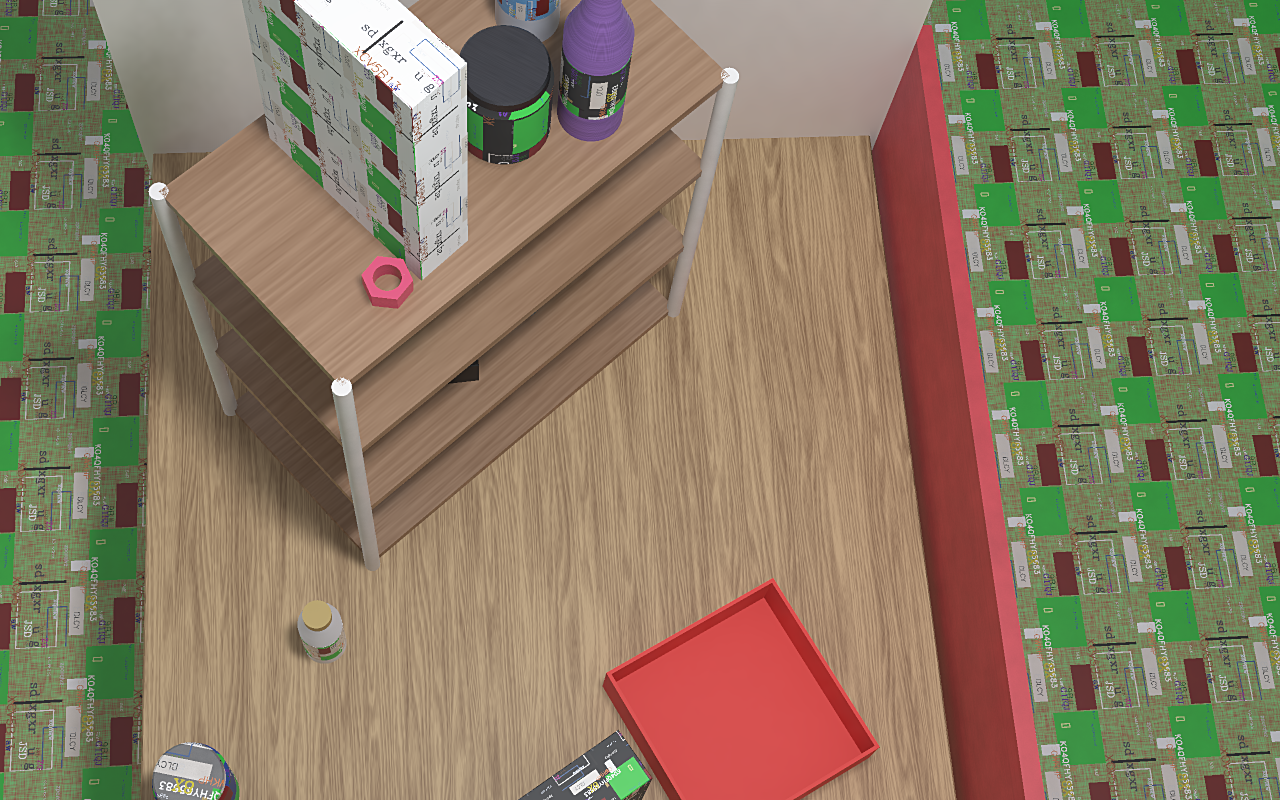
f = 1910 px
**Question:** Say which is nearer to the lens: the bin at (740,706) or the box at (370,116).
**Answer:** the box

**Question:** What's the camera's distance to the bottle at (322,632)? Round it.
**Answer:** 2.0 metres

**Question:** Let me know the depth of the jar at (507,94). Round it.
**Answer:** 1.6 metres

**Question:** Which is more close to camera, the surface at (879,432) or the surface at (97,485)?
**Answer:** the surface at (879,432)

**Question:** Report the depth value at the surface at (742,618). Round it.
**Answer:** 2.1 metres

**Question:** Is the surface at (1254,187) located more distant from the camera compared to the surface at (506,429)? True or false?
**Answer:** true

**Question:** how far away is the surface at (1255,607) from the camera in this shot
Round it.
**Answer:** 2.9 metres

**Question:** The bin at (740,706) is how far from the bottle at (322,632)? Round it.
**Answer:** 0.5 metres

